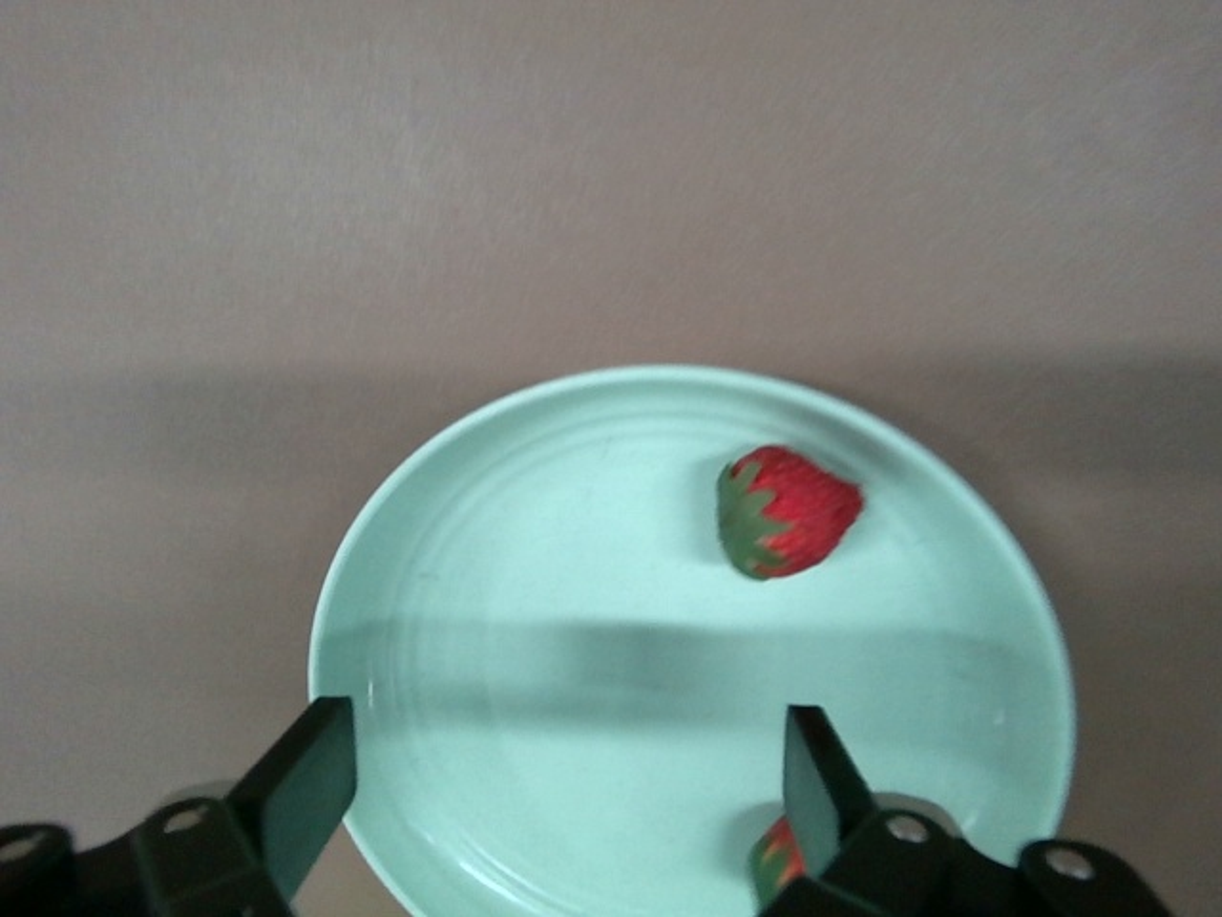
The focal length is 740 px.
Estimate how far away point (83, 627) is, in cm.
24.5
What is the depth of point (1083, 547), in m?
0.190
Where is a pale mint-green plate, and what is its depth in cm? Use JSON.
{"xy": [573, 574], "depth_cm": 20.9}
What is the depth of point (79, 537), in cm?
23.6
